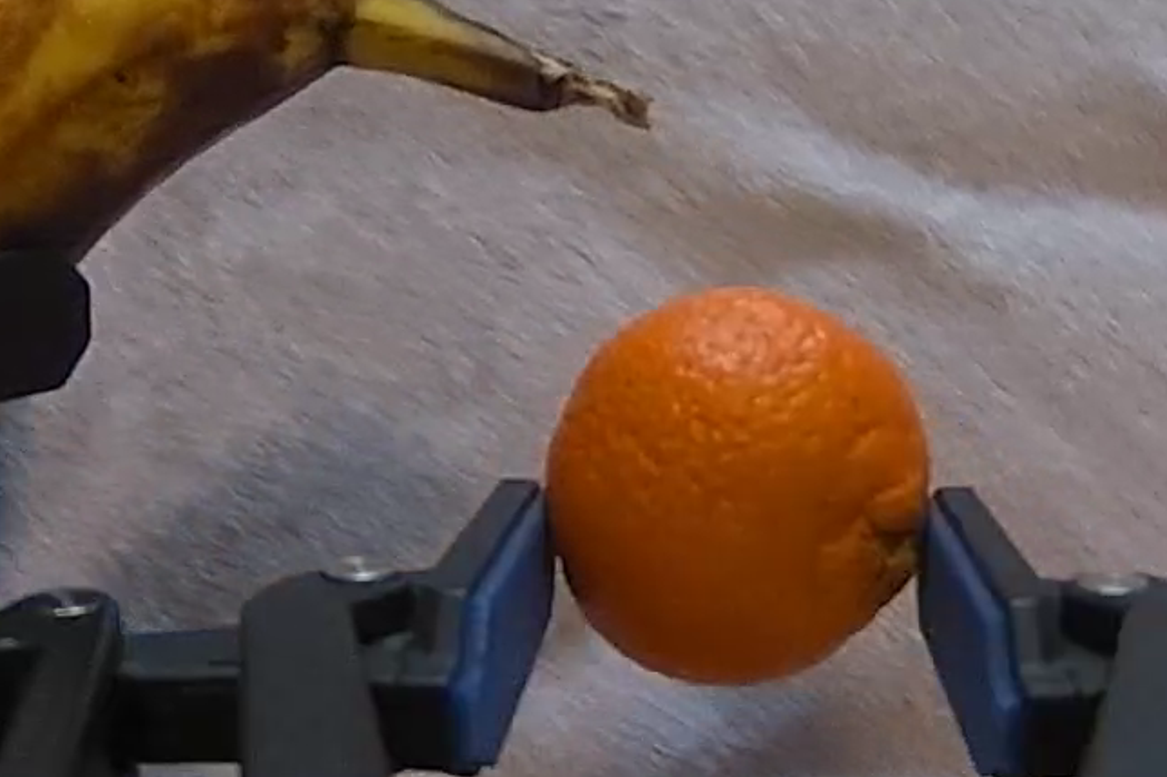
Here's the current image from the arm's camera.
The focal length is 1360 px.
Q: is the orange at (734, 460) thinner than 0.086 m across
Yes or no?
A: yes
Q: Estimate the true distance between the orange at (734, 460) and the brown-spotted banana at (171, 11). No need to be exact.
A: The segment joining the orange at (734, 460) and the brown-spotted banana at (171, 11) has a length of 0.09 m.
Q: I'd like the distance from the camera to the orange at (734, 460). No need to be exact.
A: Relative to the camera, the orange at (734, 460) sits at a depth of 0.13 m.
